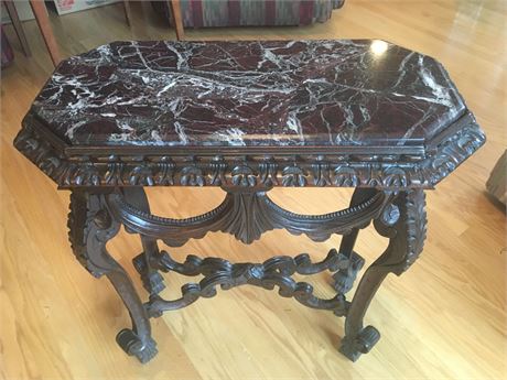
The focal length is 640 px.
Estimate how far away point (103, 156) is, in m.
0.980
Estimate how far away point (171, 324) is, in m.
1.502
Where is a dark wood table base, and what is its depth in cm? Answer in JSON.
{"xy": [247, 229], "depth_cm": 113.0}
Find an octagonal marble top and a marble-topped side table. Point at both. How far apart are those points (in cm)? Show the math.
Octagonal marble top: pixel (248, 96), depth: about 106.1 cm
Marble-topped side table: pixel (249, 155), depth: about 97.4 cm
Difference in the image plane: about 10.4 cm
Depth difference = 106.1 - 97.4 = 8.7 cm
Straight-line distance = sqrt(difference in the image plane^2 + depth difference^2) = sqrt(10.4^2 + 8.7^2) = 13.6 cm
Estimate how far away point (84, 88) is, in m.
1.079
